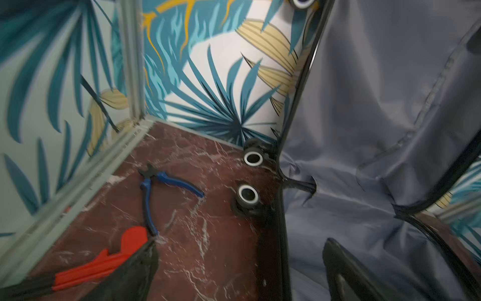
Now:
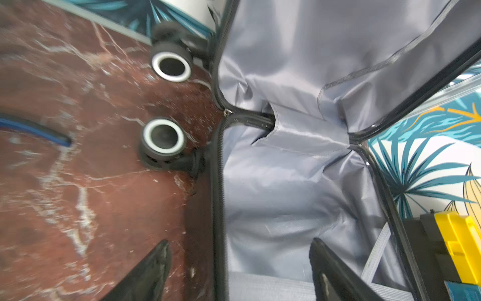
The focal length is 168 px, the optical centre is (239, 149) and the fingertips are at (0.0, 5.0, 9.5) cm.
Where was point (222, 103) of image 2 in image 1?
[281, 175]
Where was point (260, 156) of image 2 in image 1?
[312, 217]
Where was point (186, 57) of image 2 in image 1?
[261, 153]
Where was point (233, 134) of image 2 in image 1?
[288, 194]
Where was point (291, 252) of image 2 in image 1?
out of view
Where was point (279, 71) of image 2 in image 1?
[317, 158]
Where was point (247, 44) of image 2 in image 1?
[294, 145]
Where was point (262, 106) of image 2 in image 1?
[308, 179]
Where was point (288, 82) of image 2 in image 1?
[326, 164]
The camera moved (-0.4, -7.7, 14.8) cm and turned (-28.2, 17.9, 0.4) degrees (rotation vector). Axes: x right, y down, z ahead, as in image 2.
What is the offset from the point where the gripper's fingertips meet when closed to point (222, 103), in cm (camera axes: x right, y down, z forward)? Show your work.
Match in image 1: (281, 175)
Lens distortion: small, but non-square pixels can throw off triangulation
Depth by eye: about 20.7 cm
Right of the camera: about -2.2 cm
Down from the camera: about -5.3 cm
From the fingertips = (right, down, depth) - fingertips = (-2.2, -5.3, 20.7) - (0.0, 5.0, 9.5) = (-2.2, -10.3, 11.2) cm
Between the fingers? no
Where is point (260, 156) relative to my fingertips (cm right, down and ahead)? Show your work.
Match in image 1: (312, 217)
Lens distortion: small, but non-square pixels can throw off triangulation
Depth by eye: about 30.9 cm
Right of the camera = (x - centre x) * depth / focal length = (260 - 239) * 30.9 / 168 = 3.9 cm
Down from the camera = (y - centre y) * depth / focal length = (156 - 149) * 30.9 / 168 = 1.3 cm
From the fingertips = (right, down, depth) - fingertips = (3.9, 1.3, 30.9) - (0.0, 5.0, 9.5) = (3.9, -3.7, 21.4) cm
Between the fingers? no
